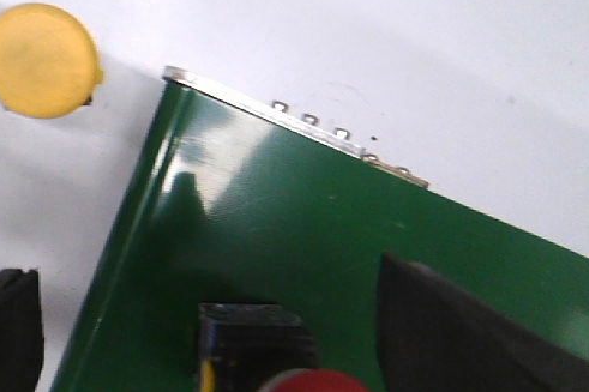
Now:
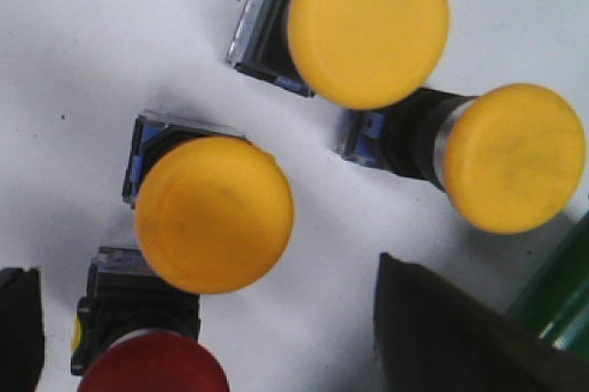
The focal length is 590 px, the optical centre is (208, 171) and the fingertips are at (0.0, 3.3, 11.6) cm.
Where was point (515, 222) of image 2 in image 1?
[50, 104]
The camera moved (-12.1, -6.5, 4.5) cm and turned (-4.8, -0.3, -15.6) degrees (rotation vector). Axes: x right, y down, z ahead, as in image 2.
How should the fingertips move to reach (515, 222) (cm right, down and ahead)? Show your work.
Match in image 1: (50, 104)
Lens distortion: small
With the camera's turn undone = (50, 104) rotated by (4.8, 0.3, 15.6) degrees = (82, 14)
Disparity in x = 82 − 515 = -433 px
Pixels from centre = 82 − 208 = -126 px
Depth = (focal length × move right − pixels from centre × move ahead) / disparity = (590 × (-12.1) − (-126) × 4.5) / (-433) = (-7139 − (-567)) / (-433) = -6572 / (-433) = 15.2 cm
Right of the camera = (x − centre x) × depth / focal length = (515 − 208) × 15.2 / 590 = 7.9 cm
Down from the camera = (y − centre y) × depth / focal length = (222 − 171) × 15.2 / 590 = 1.3 cm
Offset = (right, down, depth) − fingertips = (7.9, 1.3, 15.2) − (0.0, 3.3, 11.6) = (7.9, -2.0, 3.6) cm
If I closed now, would that point be between the fingertips? no
